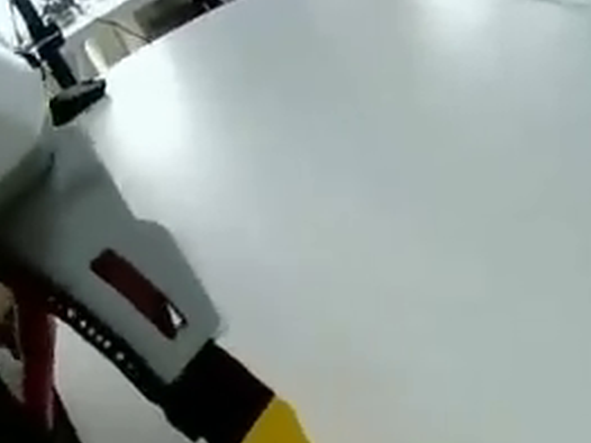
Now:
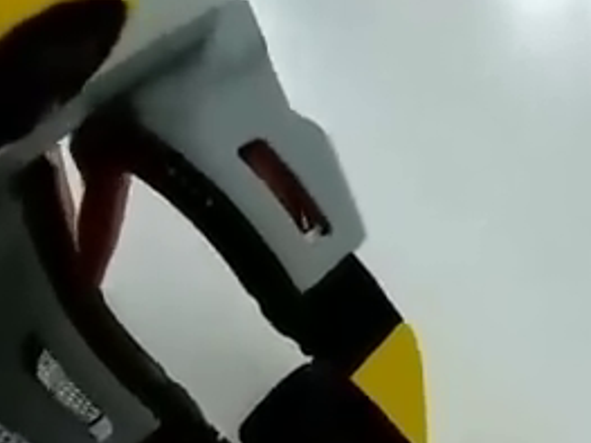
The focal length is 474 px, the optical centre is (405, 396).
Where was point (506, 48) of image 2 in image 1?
[403, 83]
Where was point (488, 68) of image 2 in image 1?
[386, 107]
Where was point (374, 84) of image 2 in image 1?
[277, 145]
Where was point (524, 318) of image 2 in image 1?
[435, 350]
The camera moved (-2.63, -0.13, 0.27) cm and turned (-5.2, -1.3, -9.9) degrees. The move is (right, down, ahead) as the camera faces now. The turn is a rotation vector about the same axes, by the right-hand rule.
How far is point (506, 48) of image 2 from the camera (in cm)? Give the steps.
In image 1: (403, 83)
Lens distortion: too large to triangulate
Depth ~ 26.9 cm
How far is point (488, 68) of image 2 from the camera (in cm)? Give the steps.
In image 1: (386, 107)
Lens distortion: too large to triangulate
Depth ~ 25.6 cm
